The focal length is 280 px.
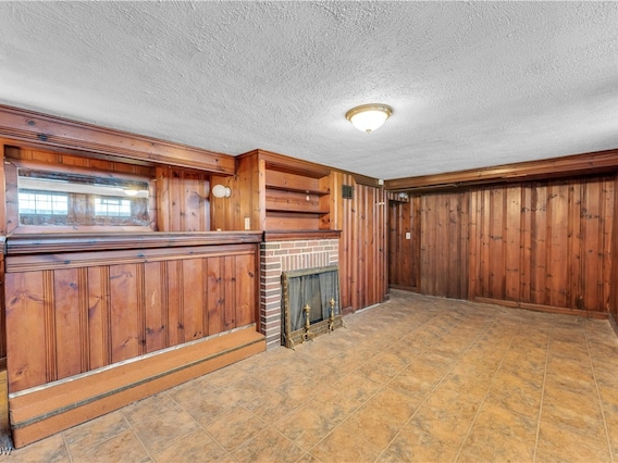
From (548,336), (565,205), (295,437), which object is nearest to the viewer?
(295,437)

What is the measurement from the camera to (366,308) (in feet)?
15.3

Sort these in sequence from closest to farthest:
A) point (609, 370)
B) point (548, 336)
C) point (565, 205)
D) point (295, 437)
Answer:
point (295, 437), point (609, 370), point (548, 336), point (565, 205)

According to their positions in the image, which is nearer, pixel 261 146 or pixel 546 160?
pixel 261 146

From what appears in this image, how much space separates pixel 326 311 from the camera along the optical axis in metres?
3.68

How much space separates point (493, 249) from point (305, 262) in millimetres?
3483

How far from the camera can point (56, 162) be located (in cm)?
257

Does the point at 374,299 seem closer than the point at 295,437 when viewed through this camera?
No

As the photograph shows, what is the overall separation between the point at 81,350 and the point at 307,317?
212 cm

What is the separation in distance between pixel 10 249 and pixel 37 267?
0.20m

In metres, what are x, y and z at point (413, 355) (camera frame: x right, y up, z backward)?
(1.06, -1.27, -2.93)

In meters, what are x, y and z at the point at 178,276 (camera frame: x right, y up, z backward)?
(-1.22, -0.42, -2.61)

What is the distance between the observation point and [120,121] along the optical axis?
229cm

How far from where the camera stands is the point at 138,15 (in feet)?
3.80

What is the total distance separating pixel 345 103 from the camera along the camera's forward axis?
6.67 feet

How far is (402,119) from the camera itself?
233 centimetres

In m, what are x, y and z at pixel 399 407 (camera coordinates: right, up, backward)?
(0.65, -1.27, -2.08)

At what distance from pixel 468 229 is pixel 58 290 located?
224 inches

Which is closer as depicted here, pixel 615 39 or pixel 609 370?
pixel 615 39

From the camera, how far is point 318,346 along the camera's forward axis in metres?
3.18

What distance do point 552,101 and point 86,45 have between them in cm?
286

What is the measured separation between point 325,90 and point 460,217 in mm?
4450

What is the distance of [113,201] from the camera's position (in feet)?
9.44
